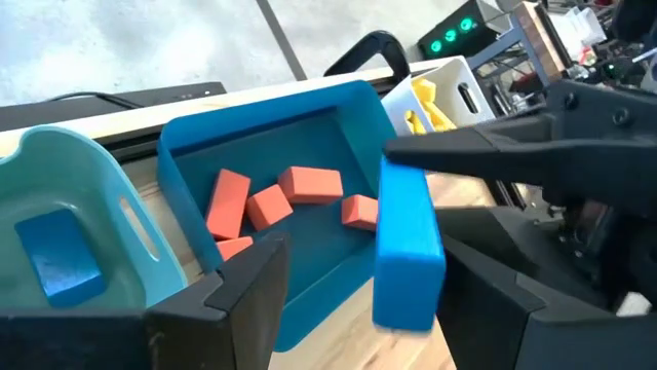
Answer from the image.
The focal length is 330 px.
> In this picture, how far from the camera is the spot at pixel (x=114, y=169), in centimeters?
approx. 19.3 centimeters
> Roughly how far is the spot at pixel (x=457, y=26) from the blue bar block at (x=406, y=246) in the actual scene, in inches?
approx. 98.6 inches
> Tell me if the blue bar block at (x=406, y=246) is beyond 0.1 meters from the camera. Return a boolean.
false
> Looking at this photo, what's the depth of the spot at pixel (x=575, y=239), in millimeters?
approx. 130 millimeters
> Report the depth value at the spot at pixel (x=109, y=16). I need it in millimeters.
approx. 1140 millimeters
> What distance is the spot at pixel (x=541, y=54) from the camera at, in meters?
approx. 1.361 meters
